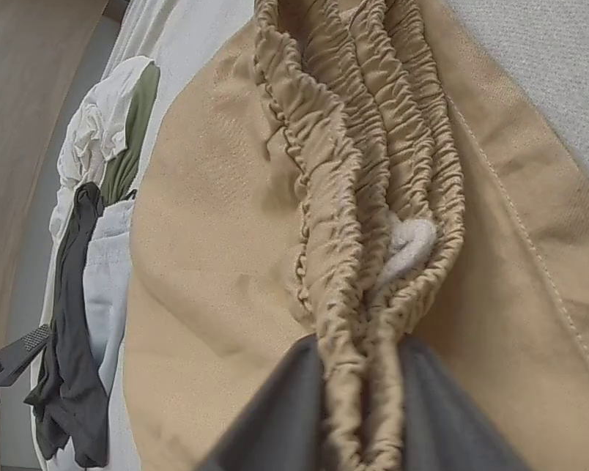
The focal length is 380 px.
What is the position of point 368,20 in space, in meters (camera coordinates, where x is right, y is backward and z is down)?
(0.023, -0.106, -0.068)

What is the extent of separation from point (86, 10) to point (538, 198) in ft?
4.64

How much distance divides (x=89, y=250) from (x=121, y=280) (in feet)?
0.28

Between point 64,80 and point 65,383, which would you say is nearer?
point 65,383

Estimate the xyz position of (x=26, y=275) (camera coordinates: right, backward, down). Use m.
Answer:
(-0.632, -0.837, 0.121)

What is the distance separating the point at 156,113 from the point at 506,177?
1.358 ft

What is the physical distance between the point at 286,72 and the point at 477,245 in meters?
0.07

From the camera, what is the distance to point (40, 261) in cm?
86.3

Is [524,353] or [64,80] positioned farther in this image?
[64,80]

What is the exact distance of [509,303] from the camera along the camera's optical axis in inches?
3.48

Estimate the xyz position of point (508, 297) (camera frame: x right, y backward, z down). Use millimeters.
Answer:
(53, -89, 18)

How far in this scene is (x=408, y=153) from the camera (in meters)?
0.10

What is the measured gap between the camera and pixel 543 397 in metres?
0.08

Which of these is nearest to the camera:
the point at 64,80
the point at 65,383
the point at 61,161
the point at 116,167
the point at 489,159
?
the point at 489,159

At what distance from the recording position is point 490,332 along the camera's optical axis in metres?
0.09

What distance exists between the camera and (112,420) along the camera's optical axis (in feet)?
1.17

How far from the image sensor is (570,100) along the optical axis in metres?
0.08

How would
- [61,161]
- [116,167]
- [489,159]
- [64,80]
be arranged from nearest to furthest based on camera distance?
[489,159] → [116,167] → [61,161] → [64,80]

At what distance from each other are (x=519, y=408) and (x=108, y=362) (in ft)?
1.26

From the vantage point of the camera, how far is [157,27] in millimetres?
529

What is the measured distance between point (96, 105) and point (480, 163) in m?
0.56

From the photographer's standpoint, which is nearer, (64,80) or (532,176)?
(532,176)

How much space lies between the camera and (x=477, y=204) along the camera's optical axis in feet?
0.31
